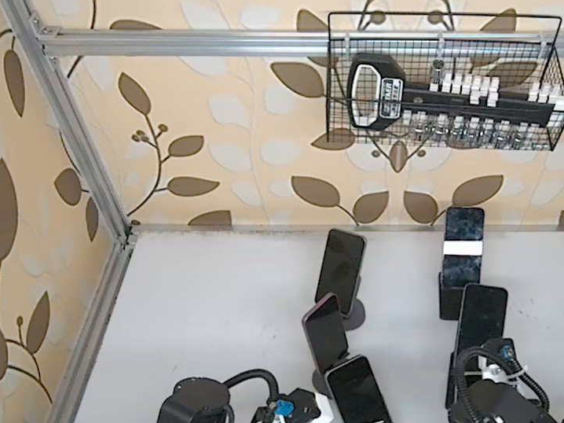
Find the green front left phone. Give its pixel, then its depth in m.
(362, 407), 0.872 m
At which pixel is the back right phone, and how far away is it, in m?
(464, 228), 1.033 m
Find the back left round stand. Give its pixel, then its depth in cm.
(354, 318), 107.5 cm
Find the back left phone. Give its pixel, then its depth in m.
(342, 257), 1.014 m
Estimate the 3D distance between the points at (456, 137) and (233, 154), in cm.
45.3
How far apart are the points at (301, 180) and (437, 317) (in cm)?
39.5
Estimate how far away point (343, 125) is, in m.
0.920
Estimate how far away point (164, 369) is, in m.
1.020
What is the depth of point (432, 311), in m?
1.096
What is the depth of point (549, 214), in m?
1.234
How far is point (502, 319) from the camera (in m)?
0.918
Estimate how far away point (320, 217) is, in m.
1.249
